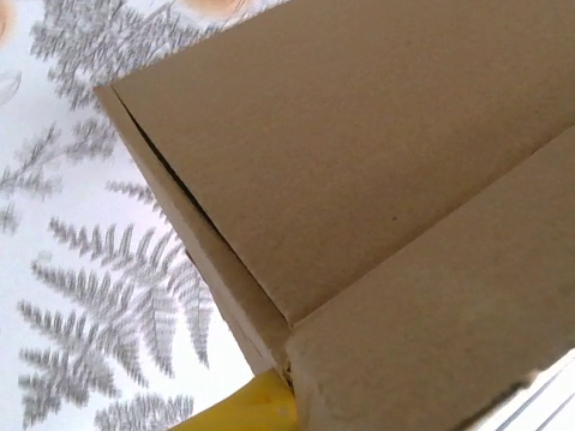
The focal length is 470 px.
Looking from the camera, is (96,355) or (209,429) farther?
(96,355)

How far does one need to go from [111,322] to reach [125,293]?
15 millimetres

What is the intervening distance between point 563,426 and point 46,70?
1.449ft

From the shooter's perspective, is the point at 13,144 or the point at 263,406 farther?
the point at 13,144

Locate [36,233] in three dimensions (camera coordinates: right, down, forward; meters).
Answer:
(-0.108, 0.008, 0.203)

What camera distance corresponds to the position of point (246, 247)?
3.69 inches

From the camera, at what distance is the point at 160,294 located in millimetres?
227

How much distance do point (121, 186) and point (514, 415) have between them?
1.069ft

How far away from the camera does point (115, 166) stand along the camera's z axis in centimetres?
21.5

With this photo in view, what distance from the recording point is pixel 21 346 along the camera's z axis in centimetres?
20.3

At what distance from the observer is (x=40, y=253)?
20.4 centimetres

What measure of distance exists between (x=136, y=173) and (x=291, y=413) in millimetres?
169

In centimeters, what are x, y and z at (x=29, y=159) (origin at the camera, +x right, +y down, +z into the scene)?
(-10.9, -2.4, 20.1)

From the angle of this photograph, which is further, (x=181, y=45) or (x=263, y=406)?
(x=181, y=45)

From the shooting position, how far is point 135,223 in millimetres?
220

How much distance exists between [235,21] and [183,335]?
0.159 m

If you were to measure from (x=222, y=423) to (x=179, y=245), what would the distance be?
0.163 m

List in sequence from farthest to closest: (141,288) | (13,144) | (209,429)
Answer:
(141,288) > (13,144) > (209,429)

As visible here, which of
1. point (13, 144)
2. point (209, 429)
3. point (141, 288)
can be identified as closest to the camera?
point (209, 429)

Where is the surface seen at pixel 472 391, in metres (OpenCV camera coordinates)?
(0.022, 0.021, 0.055)

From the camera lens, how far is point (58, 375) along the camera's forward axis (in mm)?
210

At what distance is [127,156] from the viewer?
217 mm

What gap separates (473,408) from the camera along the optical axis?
5.4 cm
